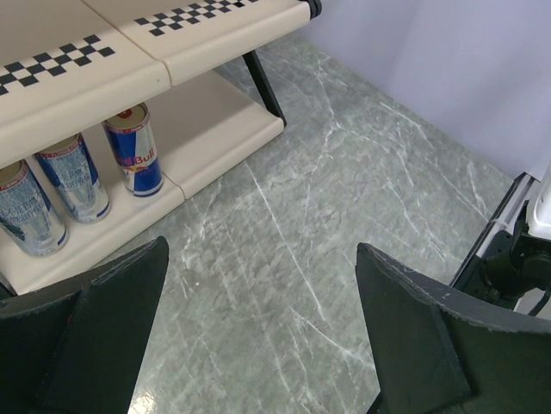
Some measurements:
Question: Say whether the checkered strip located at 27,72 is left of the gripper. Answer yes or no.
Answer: Yes

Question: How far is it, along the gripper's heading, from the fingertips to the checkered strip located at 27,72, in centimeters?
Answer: 19.2 centimeters or so.

